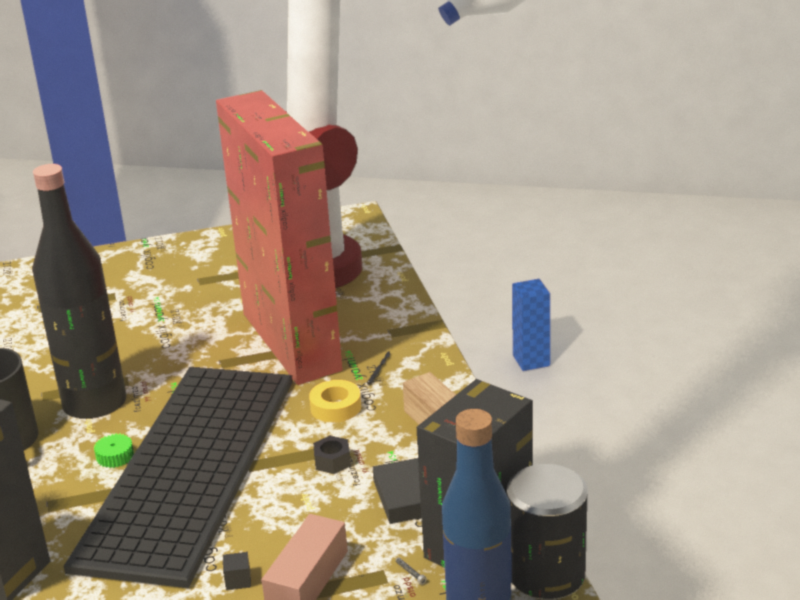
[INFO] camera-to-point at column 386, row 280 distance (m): 1.8
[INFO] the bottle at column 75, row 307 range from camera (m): 1.5
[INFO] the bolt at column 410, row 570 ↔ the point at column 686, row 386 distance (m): 1.9
